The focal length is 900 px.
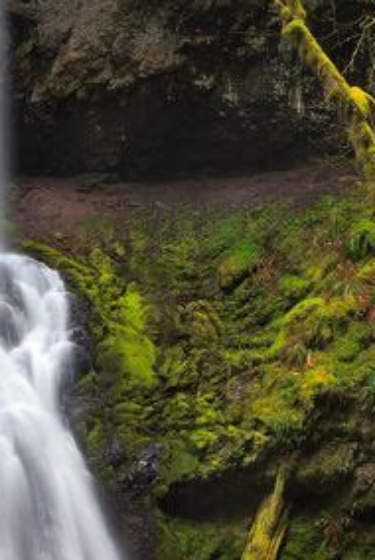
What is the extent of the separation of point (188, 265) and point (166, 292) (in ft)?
2.13

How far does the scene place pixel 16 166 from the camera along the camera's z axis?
14.4 metres

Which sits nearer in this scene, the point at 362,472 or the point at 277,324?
the point at 362,472

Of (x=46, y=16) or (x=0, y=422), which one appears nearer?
(x=0, y=422)

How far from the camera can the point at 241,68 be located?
13.7 meters

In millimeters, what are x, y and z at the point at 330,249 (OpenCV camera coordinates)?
(1775, -366, 11434)

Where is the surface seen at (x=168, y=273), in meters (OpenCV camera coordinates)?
(-0.26, -0.08, 12.31)

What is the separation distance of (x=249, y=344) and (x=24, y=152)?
18.6ft

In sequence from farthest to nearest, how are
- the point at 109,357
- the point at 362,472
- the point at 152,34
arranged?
1. the point at 152,34
2. the point at 109,357
3. the point at 362,472

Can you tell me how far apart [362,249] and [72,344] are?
12.0ft

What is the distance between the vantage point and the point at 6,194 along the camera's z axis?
13.9 metres

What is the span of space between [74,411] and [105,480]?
0.94m

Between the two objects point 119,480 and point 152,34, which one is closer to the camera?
point 119,480

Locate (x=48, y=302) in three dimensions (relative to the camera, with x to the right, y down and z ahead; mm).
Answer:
(-1758, 293, 11351)

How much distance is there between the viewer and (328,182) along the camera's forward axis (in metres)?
13.4

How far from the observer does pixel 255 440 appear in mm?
9281

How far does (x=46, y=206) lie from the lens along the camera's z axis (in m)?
13.8

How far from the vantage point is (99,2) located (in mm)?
13593

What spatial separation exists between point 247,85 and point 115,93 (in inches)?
77.1

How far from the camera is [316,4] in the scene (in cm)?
1319

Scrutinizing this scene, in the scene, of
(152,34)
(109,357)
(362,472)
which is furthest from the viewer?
(152,34)

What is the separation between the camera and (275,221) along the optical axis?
12.6 m

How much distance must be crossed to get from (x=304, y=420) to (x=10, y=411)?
122 inches
